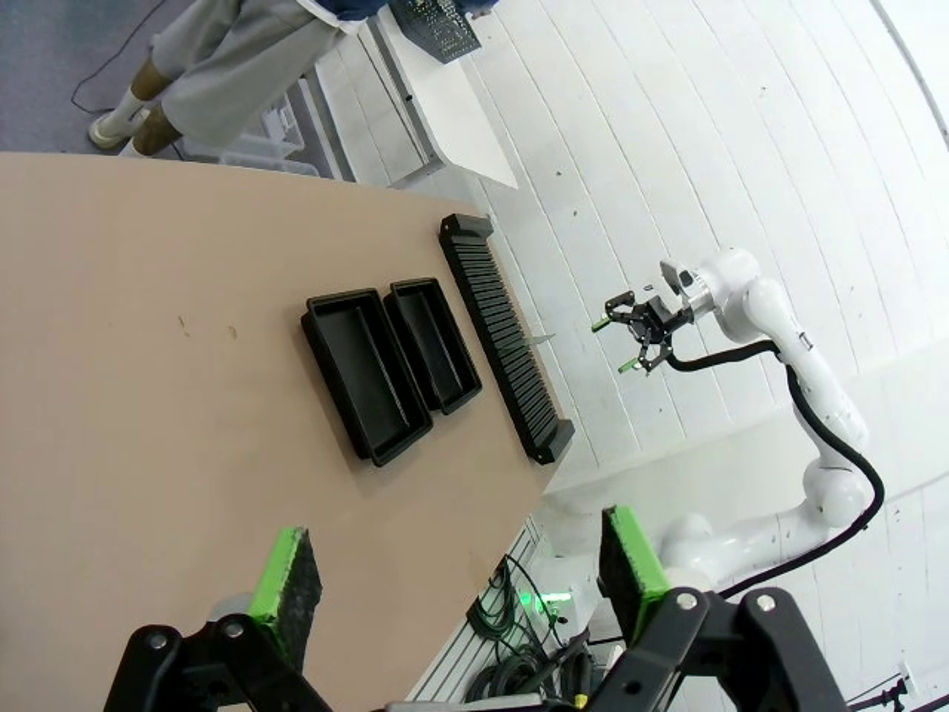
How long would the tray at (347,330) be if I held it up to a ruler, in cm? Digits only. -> 18.9
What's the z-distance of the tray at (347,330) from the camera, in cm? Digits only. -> 62.0
